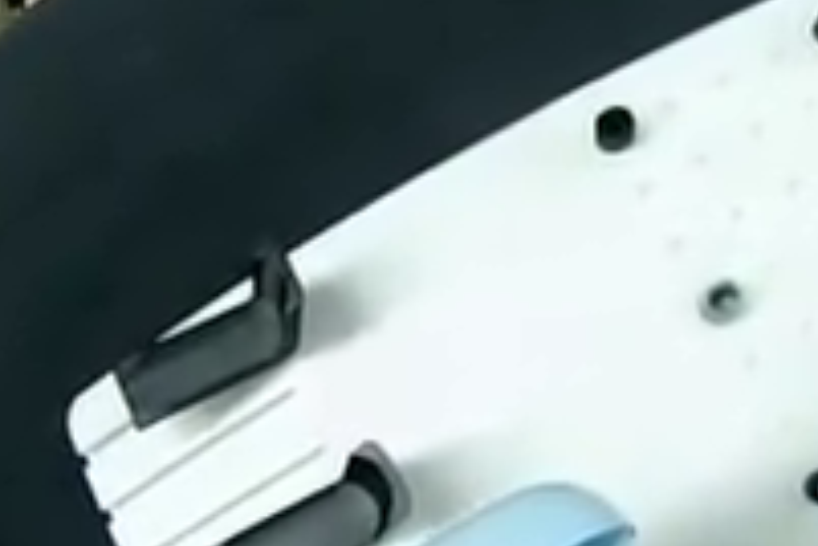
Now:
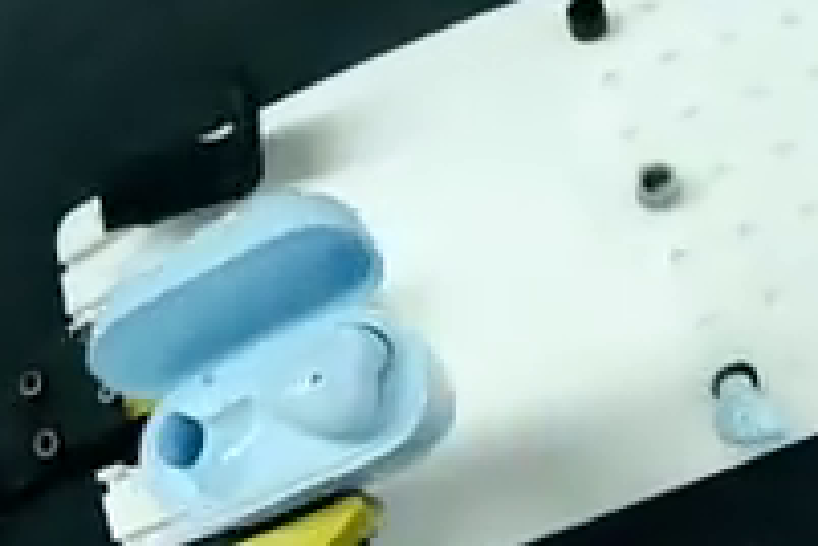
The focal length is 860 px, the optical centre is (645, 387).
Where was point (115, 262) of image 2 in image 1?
[148, 448]
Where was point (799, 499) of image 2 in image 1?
out of view
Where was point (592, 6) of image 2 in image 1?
[619, 117]
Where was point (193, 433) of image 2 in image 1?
out of view
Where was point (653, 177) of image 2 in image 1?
[719, 293]
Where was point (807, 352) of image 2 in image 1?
out of view
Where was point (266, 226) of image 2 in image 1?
out of view
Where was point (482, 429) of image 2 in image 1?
out of view
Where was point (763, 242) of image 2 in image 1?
out of view
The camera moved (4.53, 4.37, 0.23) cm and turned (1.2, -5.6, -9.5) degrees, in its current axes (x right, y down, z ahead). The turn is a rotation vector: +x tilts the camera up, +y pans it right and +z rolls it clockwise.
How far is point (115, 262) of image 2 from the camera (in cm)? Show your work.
Match in image 1: (148, 448)
Lens distortion: too large to triangulate
Estimated depth ≈ 24.9 cm
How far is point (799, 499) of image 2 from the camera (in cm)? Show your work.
Match in image 1: out of view, so can't triangulate
Estimated depth ≈ 23.8 cm
